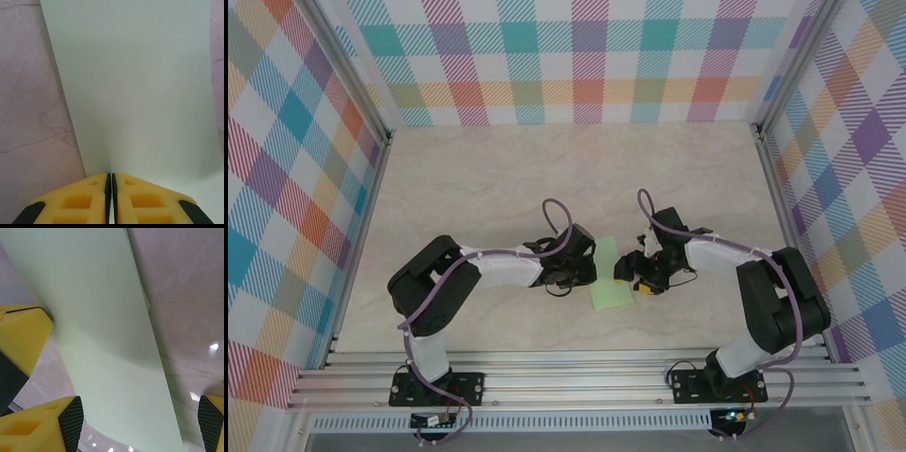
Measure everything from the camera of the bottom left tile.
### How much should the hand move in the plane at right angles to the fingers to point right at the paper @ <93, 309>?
Lining the jaws up with the paper @ <93, 309> requires a translation of 2.5 centimetres to the left and 3.4 centimetres up.

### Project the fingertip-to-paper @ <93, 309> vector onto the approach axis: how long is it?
The gripper's remaining advance to be level with the paper @ <93, 309> is 3.5 centimetres.

